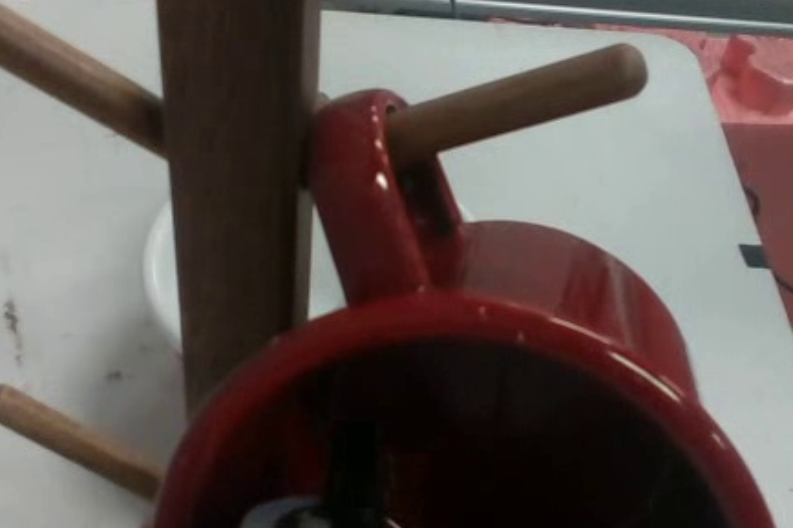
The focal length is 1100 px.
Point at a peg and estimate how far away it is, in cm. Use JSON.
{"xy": [528, 101], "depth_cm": 18.3}
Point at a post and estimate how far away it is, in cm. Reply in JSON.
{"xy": [234, 136], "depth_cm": 18.2}
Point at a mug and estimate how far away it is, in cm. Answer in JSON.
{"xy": [581, 353], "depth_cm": 16.5}
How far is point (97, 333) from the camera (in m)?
0.506
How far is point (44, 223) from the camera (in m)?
0.551
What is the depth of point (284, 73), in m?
0.174
